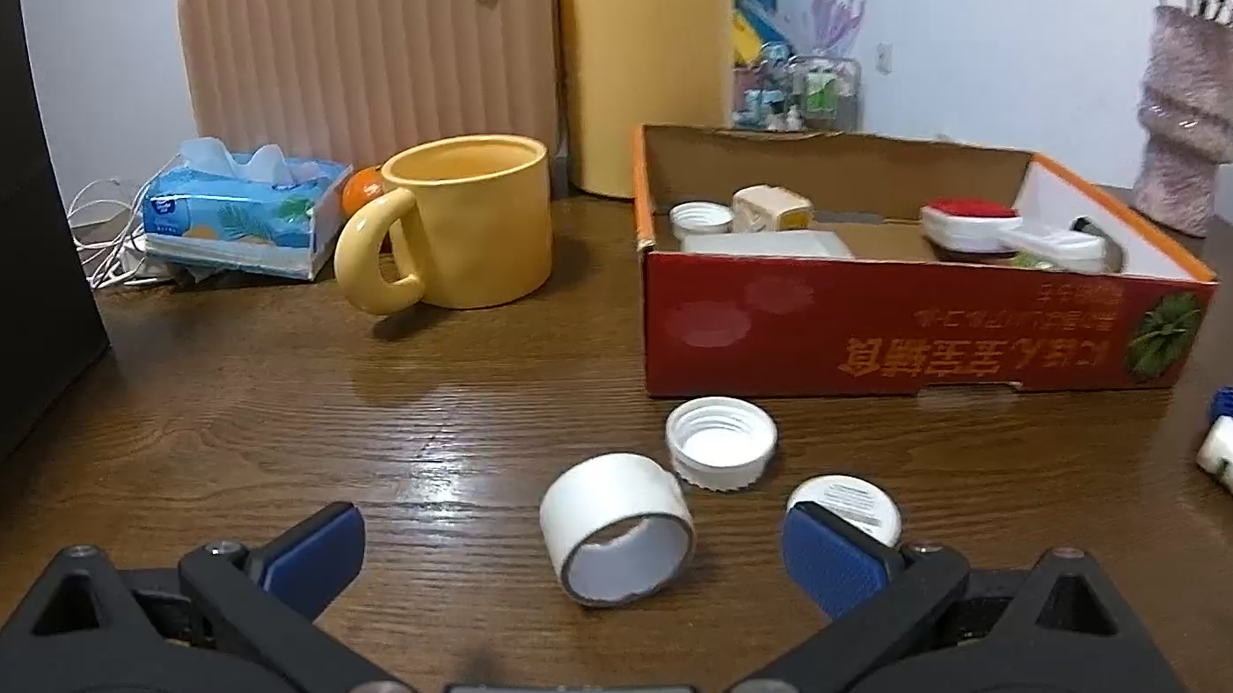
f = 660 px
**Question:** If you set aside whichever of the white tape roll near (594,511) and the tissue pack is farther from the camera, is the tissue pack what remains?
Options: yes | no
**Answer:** no

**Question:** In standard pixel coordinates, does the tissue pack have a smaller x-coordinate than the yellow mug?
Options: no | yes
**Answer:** yes

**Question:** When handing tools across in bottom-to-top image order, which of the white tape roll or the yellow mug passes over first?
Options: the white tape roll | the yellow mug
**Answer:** the white tape roll

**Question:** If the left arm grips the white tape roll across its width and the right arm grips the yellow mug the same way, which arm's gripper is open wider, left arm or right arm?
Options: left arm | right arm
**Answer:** right arm

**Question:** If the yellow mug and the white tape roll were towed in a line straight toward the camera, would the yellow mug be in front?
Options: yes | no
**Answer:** no

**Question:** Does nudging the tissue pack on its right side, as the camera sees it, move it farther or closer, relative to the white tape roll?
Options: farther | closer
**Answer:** farther

